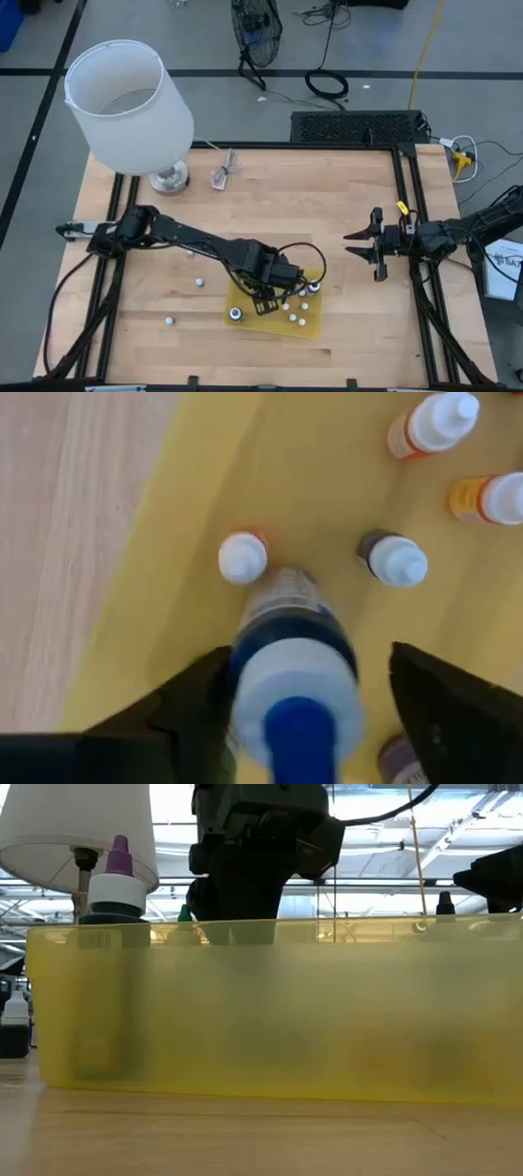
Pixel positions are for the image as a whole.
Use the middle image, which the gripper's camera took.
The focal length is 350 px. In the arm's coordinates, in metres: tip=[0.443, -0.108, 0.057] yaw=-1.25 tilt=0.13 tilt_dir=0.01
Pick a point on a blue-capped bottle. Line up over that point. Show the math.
Blue-capped bottle: pixel (296, 654)
Where the gripper would land: (309, 652)
Error right in the picture ≈ -0.006 m
Error up in the picture ≈ 0.013 m
Picture right, in the arm's axes = (cos(yaw), sin(yaw)) = (cos(-1.25), sin(-1.25)) = (0.315, -0.949)
Picture up, in the arm's axes = (-sin(yaw), cos(yaw)) = (0.949, 0.315)
Move = error right · picture right + error up · picture up = -0.006 · (0.315, -0.949) + 0.013 · (0.949, 0.315) = (0.010, 0.010) m
Target = tip + move = (0.443, -0.108) + (0.010, 0.010) = (0.453, -0.098) m
Length of the move = √(0.010² + 0.010²) = 0.014 m
Already lined up (within 0.02 m)? 0.014 < 0.02, so yes
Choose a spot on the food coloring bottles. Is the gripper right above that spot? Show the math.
Food coloring bottles: pixel (492, 495)
Where the gripper would land: (309, 652)
Error right in the picture ≈ 0.070 m
Error up in the picture ≈ 0.048 m
Picture right, in the arm's axes = (cos(yaw), sin(yaw)) = (cos(-1.25), sin(-1.25)) = (0.315, -0.949)
Picture up, in the arm's axes = (-sin(yaw), cos(yaw)) = (0.949, 0.315)
Move = error right · picture right + error up · picture up = 0.070 · (0.315, -0.949) + 0.048 · (0.949, 0.315) = (0.068, -0.051) m
Target = tip + move = (0.443, -0.108) + (0.068, -0.051) = (0.511, -0.159) m
Length of the move = √(0.068² + (-0.051)²) = 0.085 m
Lined up (within 0.02 m)? 0.085 ≥ 0.02, so no
